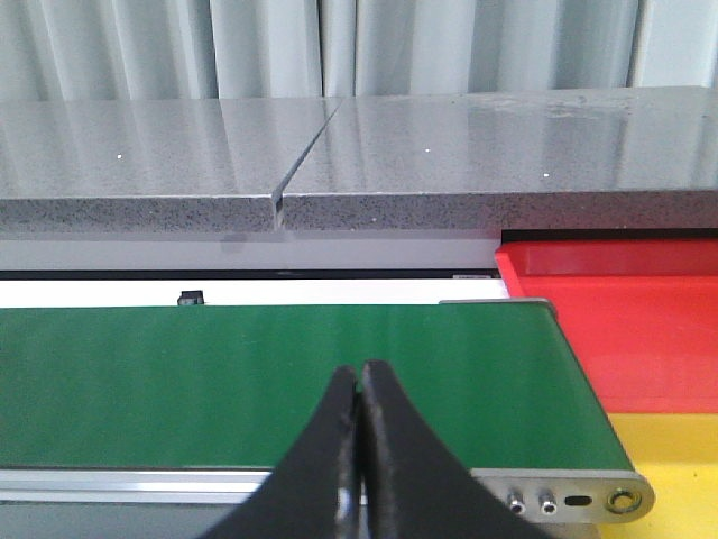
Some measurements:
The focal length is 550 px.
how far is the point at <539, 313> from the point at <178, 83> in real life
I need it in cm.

About 101.2 cm

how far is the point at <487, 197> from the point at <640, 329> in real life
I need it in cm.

About 17.2 cm

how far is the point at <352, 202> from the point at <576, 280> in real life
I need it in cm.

About 23.3 cm

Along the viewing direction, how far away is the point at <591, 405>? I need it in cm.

About 28.7 cm

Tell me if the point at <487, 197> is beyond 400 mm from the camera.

Yes

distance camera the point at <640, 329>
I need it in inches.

About 18.4 in

